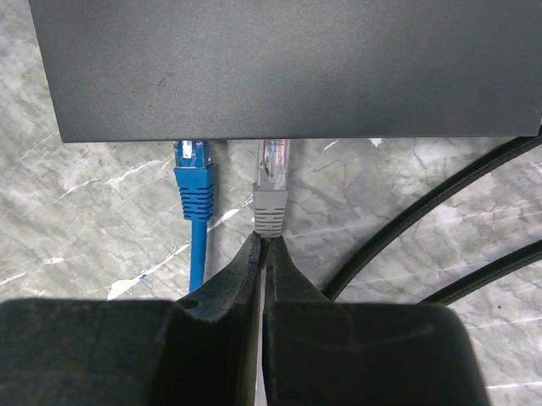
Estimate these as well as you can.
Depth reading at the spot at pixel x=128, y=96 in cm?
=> about 10.8 cm
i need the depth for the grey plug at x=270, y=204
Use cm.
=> about 13.0 cm
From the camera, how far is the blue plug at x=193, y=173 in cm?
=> about 12.8 cm
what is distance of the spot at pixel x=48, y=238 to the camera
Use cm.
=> about 16.3 cm
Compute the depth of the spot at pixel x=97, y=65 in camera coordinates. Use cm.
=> about 10.6 cm
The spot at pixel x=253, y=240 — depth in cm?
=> about 13.2 cm
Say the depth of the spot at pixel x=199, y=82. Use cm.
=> about 10.5 cm
